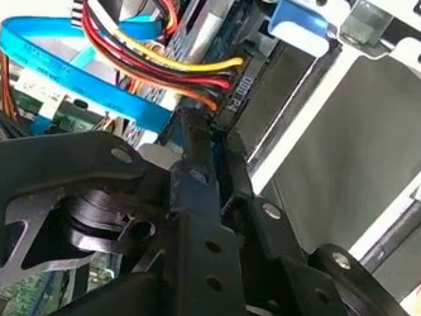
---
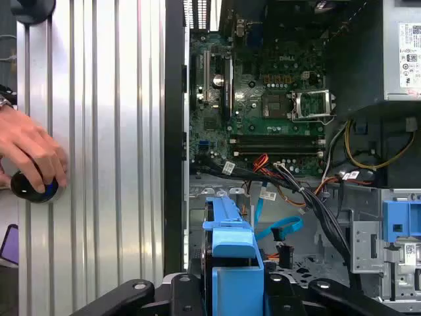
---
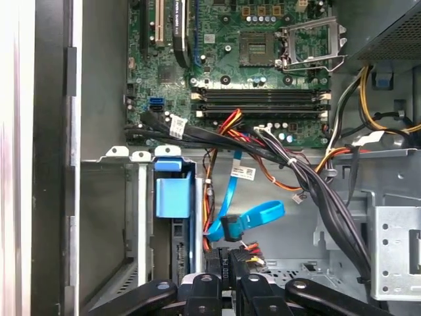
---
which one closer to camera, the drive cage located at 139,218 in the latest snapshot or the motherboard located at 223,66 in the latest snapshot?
the drive cage
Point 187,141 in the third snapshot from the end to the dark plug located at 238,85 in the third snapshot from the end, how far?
about 2.6 centimetres
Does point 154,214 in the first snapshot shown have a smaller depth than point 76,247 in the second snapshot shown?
yes
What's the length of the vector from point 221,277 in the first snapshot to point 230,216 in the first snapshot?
about 4.6 centimetres
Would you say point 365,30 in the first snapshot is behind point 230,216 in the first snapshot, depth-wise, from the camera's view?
yes
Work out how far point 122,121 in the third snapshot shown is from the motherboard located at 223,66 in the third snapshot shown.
about 13.9 centimetres
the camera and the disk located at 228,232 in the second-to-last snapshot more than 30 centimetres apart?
no
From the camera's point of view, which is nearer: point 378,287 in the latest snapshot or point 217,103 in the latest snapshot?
point 378,287 in the latest snapshot
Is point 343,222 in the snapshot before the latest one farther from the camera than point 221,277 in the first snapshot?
yes
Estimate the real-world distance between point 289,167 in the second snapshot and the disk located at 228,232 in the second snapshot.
about 34.3 centimetres
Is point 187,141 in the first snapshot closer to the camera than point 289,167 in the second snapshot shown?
yes
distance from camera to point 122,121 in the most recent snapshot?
about 30.3 centimetres
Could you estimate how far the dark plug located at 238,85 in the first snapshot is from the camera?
about 15.0 centimetres
